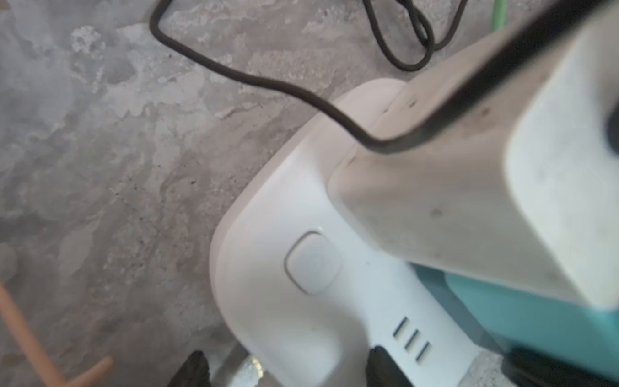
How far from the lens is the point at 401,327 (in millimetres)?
104

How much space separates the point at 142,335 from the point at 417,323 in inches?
3.66

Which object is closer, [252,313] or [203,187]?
[252,313]

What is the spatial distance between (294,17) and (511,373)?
0.13 meters

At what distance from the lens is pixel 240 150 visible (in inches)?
4.52

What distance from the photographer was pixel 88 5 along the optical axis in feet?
0.31

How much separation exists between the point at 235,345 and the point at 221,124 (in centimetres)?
7.7

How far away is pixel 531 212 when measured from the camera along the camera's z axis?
0.04 m

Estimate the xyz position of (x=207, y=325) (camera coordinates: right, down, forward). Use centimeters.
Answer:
(-3.7, 4.5, 11.1)

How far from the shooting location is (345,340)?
0.314 ft

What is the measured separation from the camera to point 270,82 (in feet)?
0.38

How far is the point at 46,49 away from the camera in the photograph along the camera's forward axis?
91 millimetres

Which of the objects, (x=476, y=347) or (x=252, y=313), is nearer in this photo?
(x=252, y=313)

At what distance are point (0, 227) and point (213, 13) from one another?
3.76 inches

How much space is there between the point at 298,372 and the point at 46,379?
0.255 ft

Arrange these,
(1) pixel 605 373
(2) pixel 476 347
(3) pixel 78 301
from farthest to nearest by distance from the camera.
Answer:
1. (2) pixel 476 347
2. (3) pixel 78 301
3. (1) pixel 605 373

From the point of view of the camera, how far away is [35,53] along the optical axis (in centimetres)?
9.0

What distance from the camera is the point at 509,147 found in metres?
0.04

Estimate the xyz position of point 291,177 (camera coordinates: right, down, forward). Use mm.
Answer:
(-6, -4, 88)

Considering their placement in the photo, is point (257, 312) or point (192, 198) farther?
point (192, 198)

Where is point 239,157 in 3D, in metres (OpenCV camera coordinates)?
(-0.027, -0.013, 0.115)

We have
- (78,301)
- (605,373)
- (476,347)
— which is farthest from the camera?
(476,347)

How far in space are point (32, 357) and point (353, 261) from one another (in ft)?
0.34
